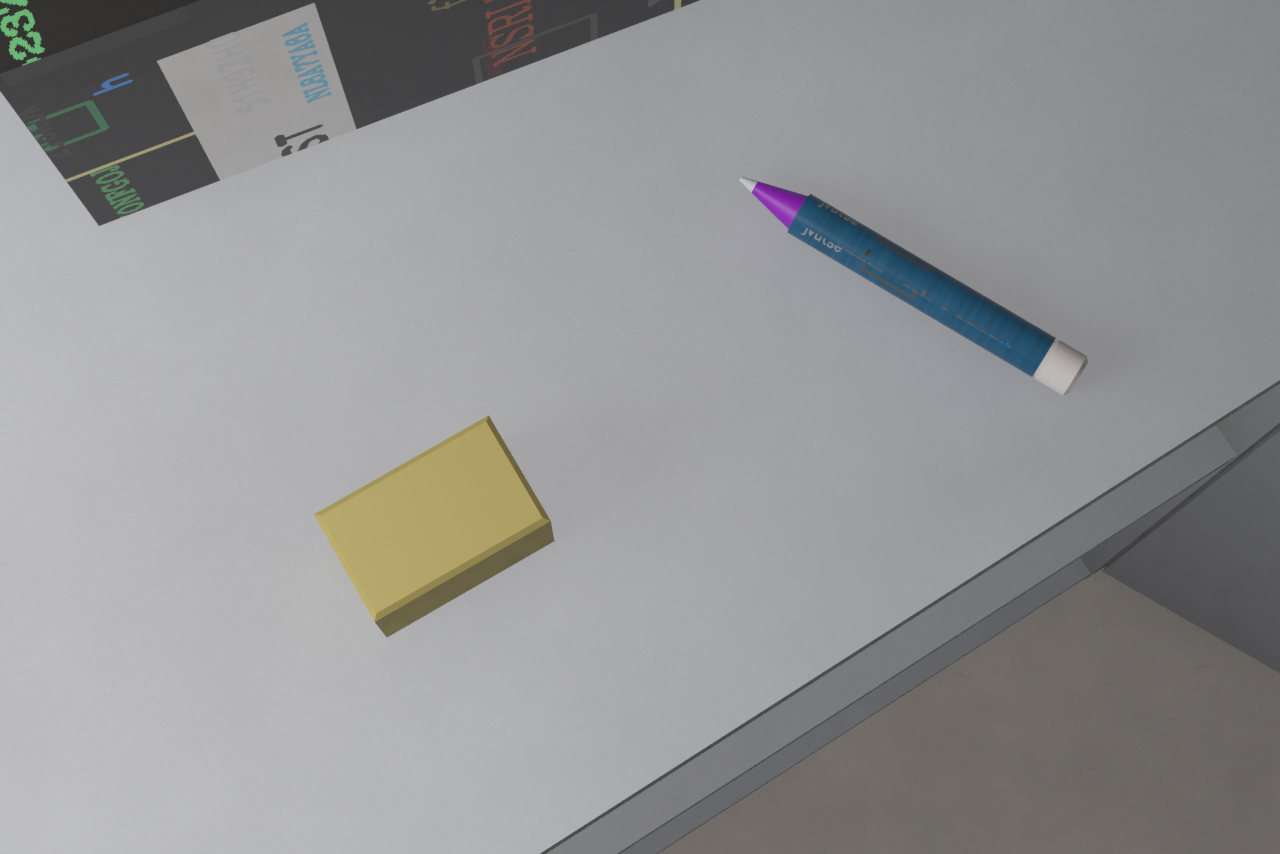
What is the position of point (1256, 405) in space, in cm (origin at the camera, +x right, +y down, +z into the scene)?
(20.6, -0.7, 78.7)

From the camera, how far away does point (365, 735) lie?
0.540m

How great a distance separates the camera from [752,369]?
0.559 metres

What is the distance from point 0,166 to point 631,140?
15.2cm

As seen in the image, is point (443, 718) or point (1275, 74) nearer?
point (443, 718)

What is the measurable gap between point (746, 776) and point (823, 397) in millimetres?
539

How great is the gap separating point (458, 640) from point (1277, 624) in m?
0.575

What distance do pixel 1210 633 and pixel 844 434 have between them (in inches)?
23.32

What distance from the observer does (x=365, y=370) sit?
1.834 feet

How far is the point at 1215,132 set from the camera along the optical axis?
57.3 cm

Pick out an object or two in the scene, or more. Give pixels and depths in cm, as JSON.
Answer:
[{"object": "block", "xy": [436, 526], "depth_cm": 52.1}]

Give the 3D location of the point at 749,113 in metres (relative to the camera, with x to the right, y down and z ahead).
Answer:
(0.027, -0.076, 0.573)

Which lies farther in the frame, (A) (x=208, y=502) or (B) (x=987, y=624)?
(B) (x=987, y=624)

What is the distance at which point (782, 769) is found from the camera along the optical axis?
42.21 inches

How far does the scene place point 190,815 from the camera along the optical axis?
0.536 metres

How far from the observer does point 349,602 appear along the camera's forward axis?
547 mm

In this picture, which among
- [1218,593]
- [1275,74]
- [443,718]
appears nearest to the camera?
[443,718]

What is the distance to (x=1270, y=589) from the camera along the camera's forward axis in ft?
3.218
